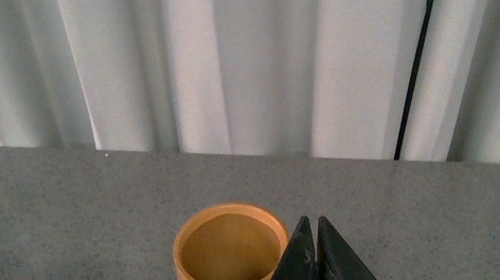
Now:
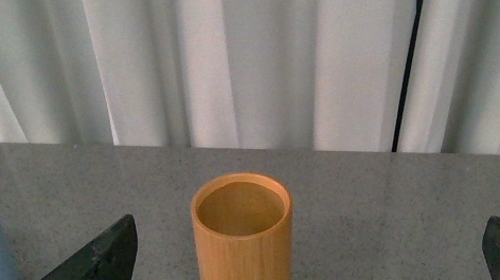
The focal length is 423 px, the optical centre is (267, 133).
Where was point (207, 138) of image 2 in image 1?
[196, 143]
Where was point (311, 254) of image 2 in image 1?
out of view
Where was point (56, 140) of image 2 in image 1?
[33, 142]
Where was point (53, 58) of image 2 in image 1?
[28, 55]
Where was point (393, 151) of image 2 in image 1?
[396, 159]
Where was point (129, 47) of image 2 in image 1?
[110, 45]
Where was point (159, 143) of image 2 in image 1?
[145, 147]
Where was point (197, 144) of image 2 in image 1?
[186, 148]
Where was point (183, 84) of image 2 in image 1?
[171, 85]
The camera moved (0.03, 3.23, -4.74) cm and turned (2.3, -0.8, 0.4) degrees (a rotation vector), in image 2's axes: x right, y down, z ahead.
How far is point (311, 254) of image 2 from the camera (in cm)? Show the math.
Same point in image 1: out of view, so can't triangulate
Depth ~ 46.2 cm
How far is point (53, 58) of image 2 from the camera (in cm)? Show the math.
Same point in image 1: (28, 55)
Lens distortion: small
Without the rotation = (28, 55) rotated by (-2.3, 0.8, -0.4) degrees = (37, 75)
Shift in y = 75 - 58 = 17 px
Pixels from centre = 75 - 133 = -58 px
Depth = (focal length * move down - pixels from centre * move ahead) / shift = (423 * 3.23 - (-58) * (-4.74)) / 17 = (1366.29 - 274.92) / 17 = 1091.37 / 17 = 64.2 cm
